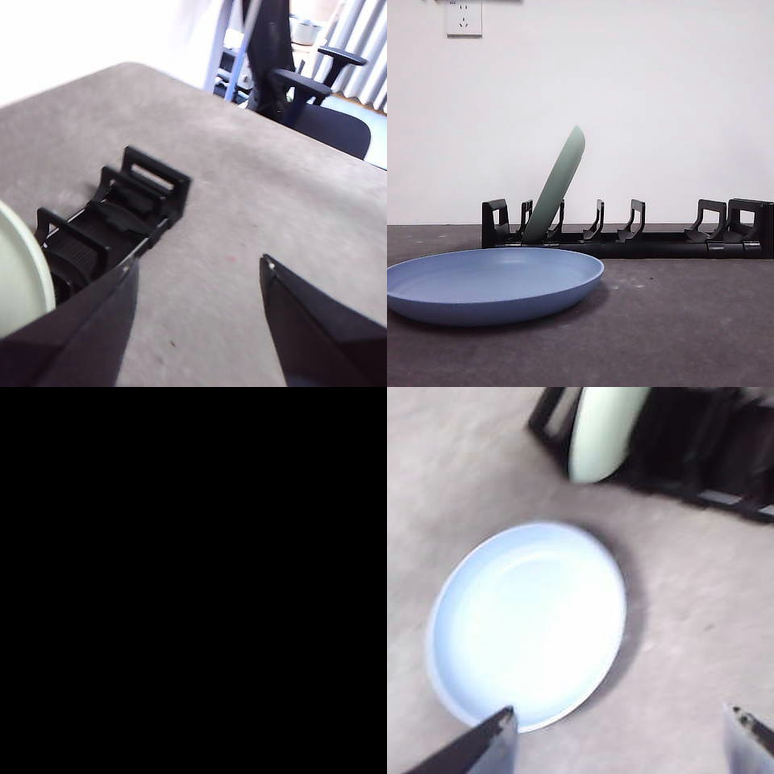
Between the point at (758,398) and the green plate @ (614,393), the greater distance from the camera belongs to the point at (758,398).
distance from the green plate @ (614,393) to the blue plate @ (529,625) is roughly 232 millimetres
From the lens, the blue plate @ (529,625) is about 543 millimetres away.
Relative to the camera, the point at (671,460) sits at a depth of 532 millimetres.
